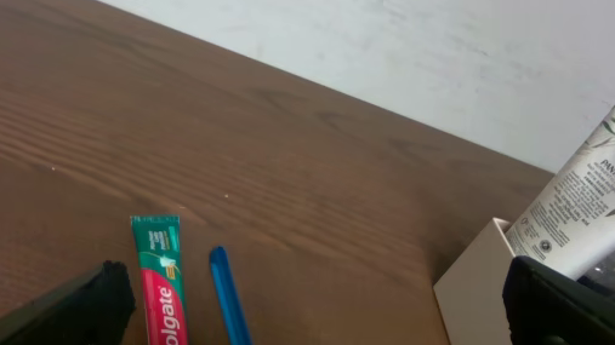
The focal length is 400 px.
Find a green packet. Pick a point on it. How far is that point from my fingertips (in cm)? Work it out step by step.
Where the fingertips would meet: at (308, 279), depth: about 9.5 cm
Green packet: at (155, 229), depth: about 27.3 cm
Forward = object depth - fingertip depth = 27.3 - 9.5 = 17.8 cm
Right of the fingertips: about -10.8 cm
Down from the fingertips: about 2.8 cm
Straight-line distance = sqrt(forward^2 + right^2 + down^2) = sqrt(17.8^2 + (-10.8)^2 + 2.8^2) = 21.0 cm
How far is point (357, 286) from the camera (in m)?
0.32
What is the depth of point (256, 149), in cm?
41.9
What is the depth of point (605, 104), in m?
0.61
